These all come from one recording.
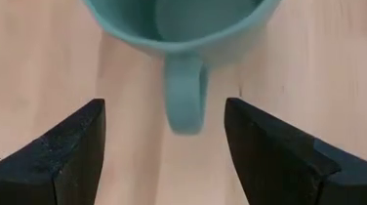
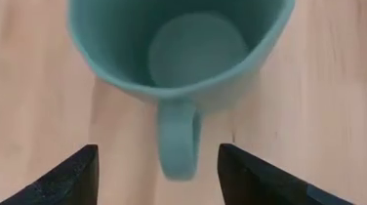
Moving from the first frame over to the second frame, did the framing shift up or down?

up

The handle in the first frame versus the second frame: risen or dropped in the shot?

risen

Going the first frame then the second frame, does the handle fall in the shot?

yes

